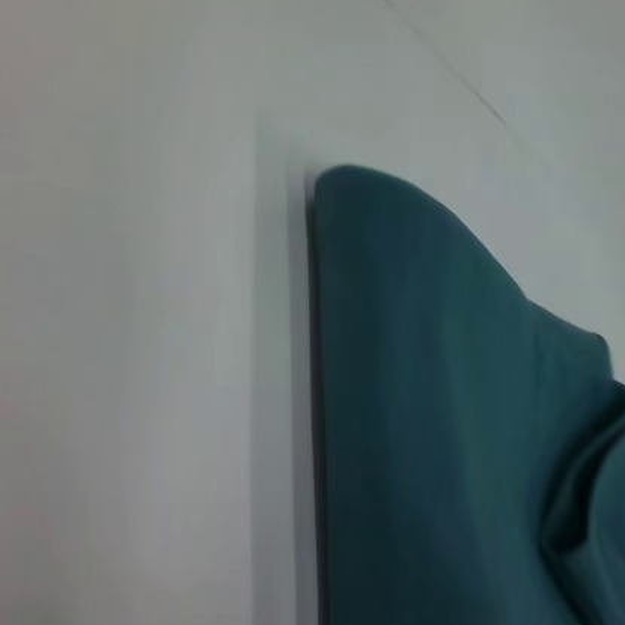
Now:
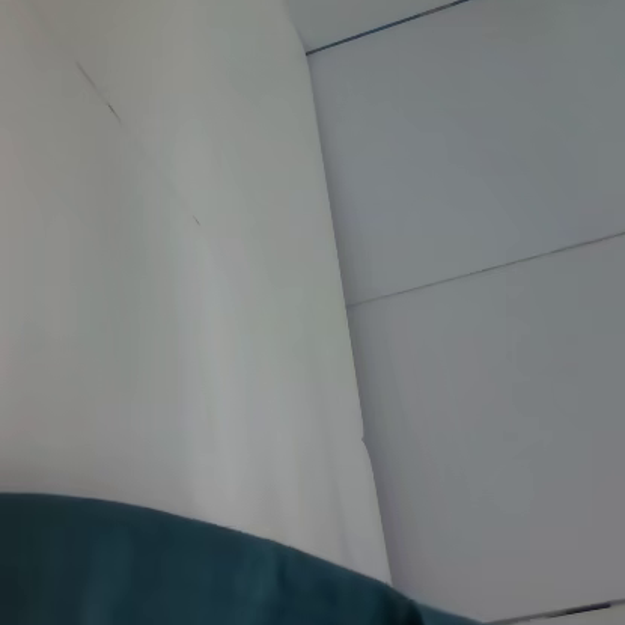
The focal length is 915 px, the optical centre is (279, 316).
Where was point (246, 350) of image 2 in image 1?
[565, 262]
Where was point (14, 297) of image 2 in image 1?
[267, 262]
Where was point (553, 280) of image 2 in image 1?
out of view
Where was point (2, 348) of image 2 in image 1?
[256, 331]
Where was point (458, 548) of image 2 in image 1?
out of view
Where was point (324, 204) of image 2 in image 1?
out of view
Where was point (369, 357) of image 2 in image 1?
out of view
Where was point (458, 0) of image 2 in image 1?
out of view
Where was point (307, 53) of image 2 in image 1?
out of view
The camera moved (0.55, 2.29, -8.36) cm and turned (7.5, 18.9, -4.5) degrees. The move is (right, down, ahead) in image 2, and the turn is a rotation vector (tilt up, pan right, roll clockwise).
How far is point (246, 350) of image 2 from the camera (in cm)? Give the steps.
Match in image 1: (565, 262)
Lens distortion: small
Corrected for the turn = (565, 262) rotated by (-7.5, -18.9, 4.5) degrees = (253, 393)
Shift in y = 393 - 350 = 43 px
Pixels from centre = 393 - 316 = 77 px
Depth = (focal length * move down - pixels from centre * move ahead) / shift = (915 * 2.29 - 77 * (-8.36)) / 43 = (2095.35 - (-643.72)) / 43 = 2739.07 / 43 = 63.7 cm
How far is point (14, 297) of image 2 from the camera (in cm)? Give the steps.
Match in image 1: (267, 262)
Lens distortion: small
Corrected for the turn = (267, 262) rotated by (-7.5, -18.9, 4.5) degrees = (-48, 370)
Shift in y = 370 - 297 = 73 px
Pixels from centre = 370 - 316 = 54 px
Depth = (focal length * move down - pixels from centre * move ahead) / shift = (915 * 2.29 - 54 * (-8.36)) / 73 = (2095.35 - (-451.44)) / 73 = 2546.79 / 73 = 34.9 cm
